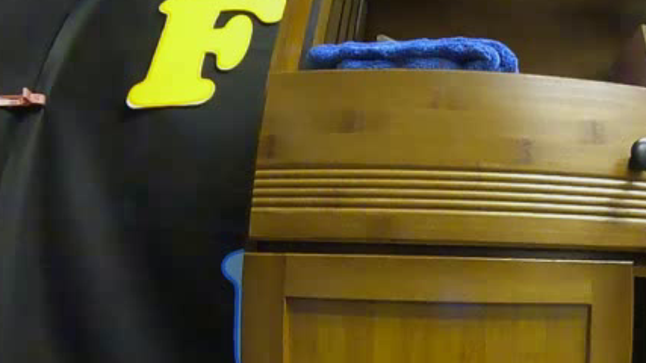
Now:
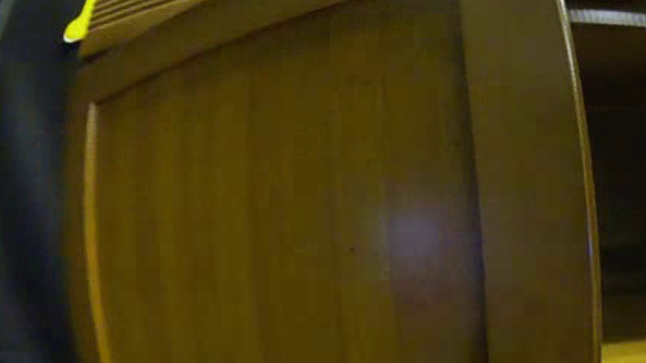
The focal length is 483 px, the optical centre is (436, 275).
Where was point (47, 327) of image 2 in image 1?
out of view
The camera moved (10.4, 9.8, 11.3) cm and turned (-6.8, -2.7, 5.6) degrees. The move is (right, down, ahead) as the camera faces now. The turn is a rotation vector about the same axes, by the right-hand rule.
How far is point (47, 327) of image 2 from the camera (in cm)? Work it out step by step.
In image 1: out of view, so can't triangulate
Depth by eye ~ 64.3 cm
